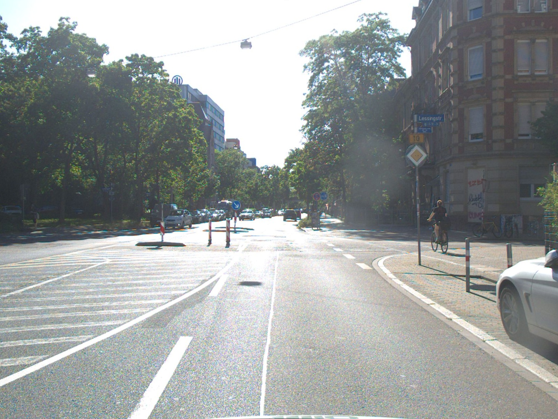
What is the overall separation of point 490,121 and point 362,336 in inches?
1173

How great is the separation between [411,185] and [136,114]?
84.5 feet

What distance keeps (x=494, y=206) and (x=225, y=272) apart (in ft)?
81.4

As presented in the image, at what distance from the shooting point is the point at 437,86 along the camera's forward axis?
4092 centimetres

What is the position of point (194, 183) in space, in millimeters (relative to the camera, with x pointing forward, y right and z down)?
(67294, -10054, -2950)

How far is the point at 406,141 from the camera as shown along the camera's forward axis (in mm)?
54876

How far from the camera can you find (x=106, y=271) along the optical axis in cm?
1291

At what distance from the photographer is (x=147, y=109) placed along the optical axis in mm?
47936

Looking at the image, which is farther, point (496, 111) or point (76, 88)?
point (76, 88)

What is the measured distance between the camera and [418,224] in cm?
4090

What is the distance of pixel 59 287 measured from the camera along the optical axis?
34.2 ft

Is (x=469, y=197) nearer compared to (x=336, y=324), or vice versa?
(x=336, y=324)

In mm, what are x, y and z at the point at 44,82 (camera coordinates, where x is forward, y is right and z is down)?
(45608, -18962, -9727)

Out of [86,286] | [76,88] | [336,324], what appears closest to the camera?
[336,324]

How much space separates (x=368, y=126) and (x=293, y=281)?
36760 mm

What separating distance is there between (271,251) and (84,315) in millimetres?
11579

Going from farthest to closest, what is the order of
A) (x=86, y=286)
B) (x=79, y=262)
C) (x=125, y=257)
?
(x=125, y=257) → (x=79, y=262) → (x=86, y=286)

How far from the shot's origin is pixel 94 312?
26.5ft

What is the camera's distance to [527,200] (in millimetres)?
33020

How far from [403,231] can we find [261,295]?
24.9m

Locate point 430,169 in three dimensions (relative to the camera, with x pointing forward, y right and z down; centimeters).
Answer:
(4172, 1127, -284)

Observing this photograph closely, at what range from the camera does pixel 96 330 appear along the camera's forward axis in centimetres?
691

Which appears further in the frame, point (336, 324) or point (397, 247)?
point (397, 247)
